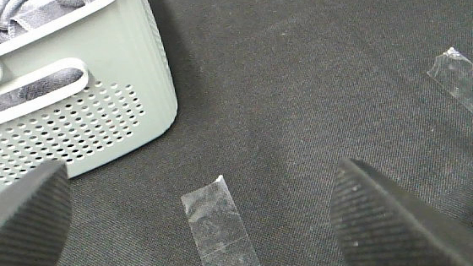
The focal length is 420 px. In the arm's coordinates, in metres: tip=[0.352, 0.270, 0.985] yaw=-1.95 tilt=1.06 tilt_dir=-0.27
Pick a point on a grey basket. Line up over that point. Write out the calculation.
Grey basket: pixel (114, 89)
Spot straight below the gripper: below the picture
Offset right in the picture ≈ -0.102 m
Offset up in the picture ≈ 0.168 m
Picture right, in the arm's axes = (cos(yaw), sin(yaw)) = (cos(-1.95), sin(-1.95)) = (-0.370, -0.929)
Picture up, in the arm's axes = (-sin(yaw), cos(yaw)) = (0.929, -0.370)
Move = offset right × picture right + offset up × picture up = -0.102 × (-0.370, -0.929) + 0.168 × (0.929, -0.370) = (0.194, 0.033) m
Target = tip + move = (0.352, 0.270) + (0.194, 0.033) = (0.546, 0.303) m
Distance to move = √(0.194² + 0.033²) = 0.197 m
Already lined up (within 0.02 m)? 0.197 ≥ 0.02, so no
